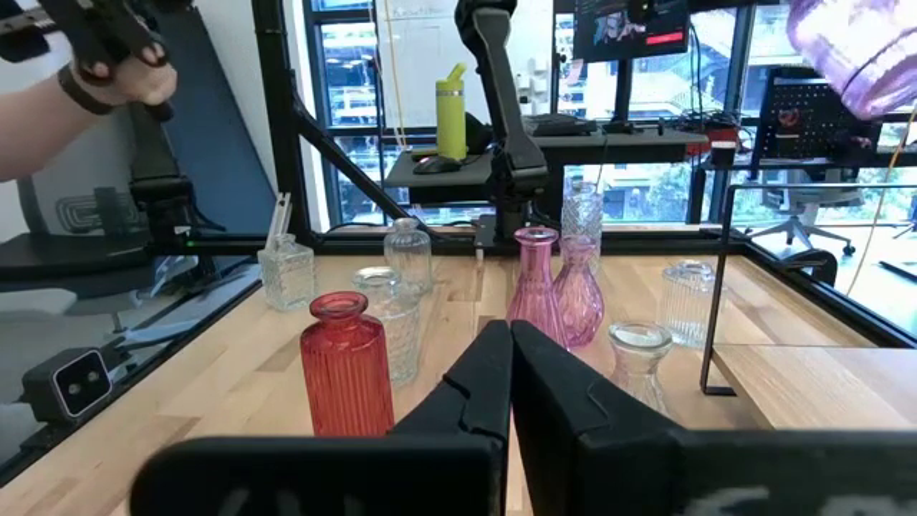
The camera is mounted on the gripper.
If someone accidentally deleted half the image and the part of the wooden board near (x=227, y=389) survived, which half went, right or left? right
After a 180-degree roll of the camera about its lens axis, is the ribbed pink vase near (x=533, y=307) pictured to the left or right of the red vase near (x=341, y=343)? left
